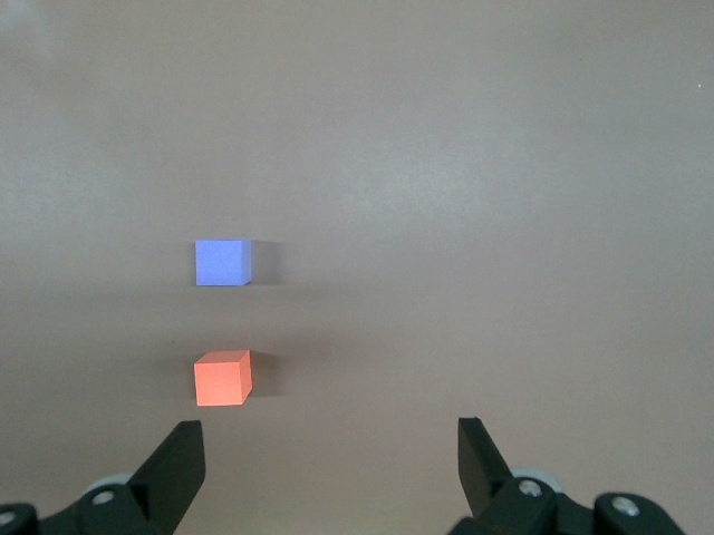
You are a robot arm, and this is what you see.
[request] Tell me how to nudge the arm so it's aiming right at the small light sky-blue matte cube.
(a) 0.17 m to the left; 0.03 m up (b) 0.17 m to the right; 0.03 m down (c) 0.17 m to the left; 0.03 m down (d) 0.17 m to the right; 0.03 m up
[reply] (a) 0.17 m to the left; 0.03 m up
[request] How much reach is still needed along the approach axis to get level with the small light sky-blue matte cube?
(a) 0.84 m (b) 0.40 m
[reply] (b) 0.40 m
